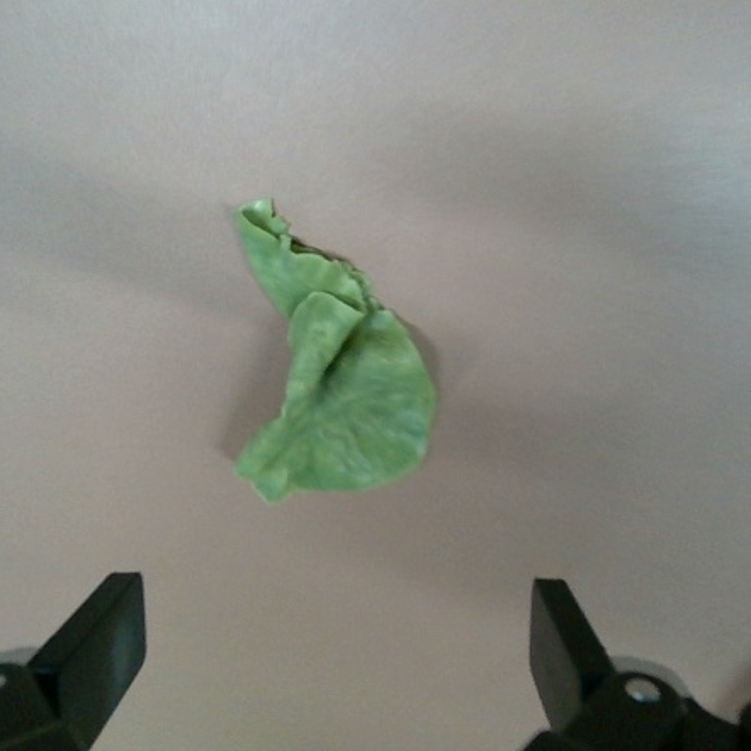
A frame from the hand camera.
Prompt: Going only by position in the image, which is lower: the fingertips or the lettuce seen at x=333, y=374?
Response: the fingertips

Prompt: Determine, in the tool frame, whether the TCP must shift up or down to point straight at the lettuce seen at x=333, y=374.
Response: up

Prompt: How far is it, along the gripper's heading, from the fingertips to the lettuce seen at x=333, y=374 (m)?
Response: 0.137 metres

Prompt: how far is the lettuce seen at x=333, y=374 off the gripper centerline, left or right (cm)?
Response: 1.1 centimetres left

